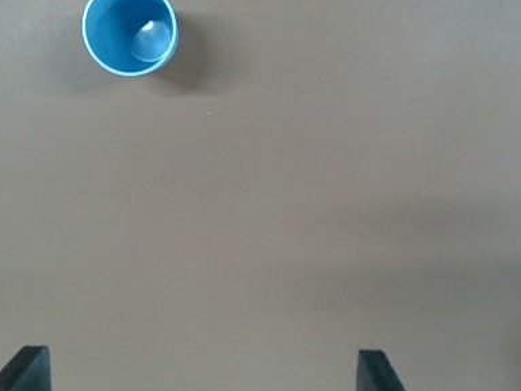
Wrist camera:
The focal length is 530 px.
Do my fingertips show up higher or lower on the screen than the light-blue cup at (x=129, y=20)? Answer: lower
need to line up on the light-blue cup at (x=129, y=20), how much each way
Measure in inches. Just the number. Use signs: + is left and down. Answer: [3.9, -6.6]
